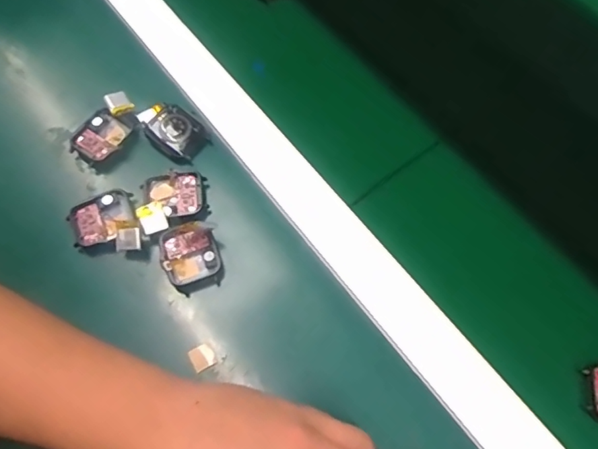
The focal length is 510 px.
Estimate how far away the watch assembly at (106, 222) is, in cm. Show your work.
Opposite edges: (71, 228), (134, 209)
Physical size ~ 4.7 cm
Apparent size = sqrt((134 - 71)**2 + (228 - 209)**2) = 66 px
Distance = focal length * physical size / apparent size = 510 * 4.7 / 66 = 36.3 cm
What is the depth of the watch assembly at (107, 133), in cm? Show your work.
Opposite edges: (129, 98), (80, 158)
Physical size ~ 6.0 cm
Apparent size = sqrt((129 - 80)**2 + (158 - 98)**2) = 77 px
Distance = focal length * physical size / apparent size = 510 * 6.0 / 77 = 39.7 cm
